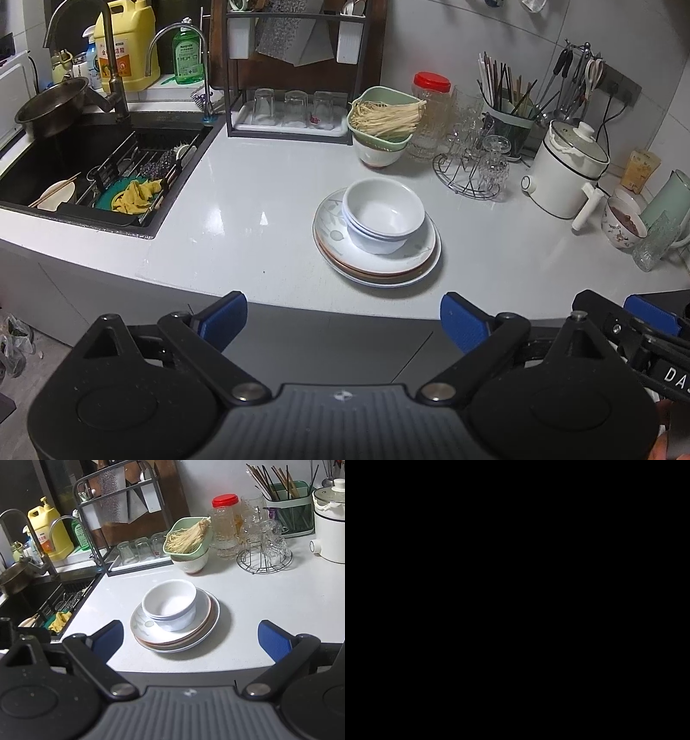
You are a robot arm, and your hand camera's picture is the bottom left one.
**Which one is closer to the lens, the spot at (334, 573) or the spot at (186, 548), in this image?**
spot at (334, 573)

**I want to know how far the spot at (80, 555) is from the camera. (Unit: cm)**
105.2

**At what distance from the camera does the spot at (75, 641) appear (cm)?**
8.9

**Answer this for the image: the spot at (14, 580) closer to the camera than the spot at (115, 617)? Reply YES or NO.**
NO.

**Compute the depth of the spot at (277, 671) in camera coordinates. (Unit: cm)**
6.5

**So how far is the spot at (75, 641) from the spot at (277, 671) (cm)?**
7.6

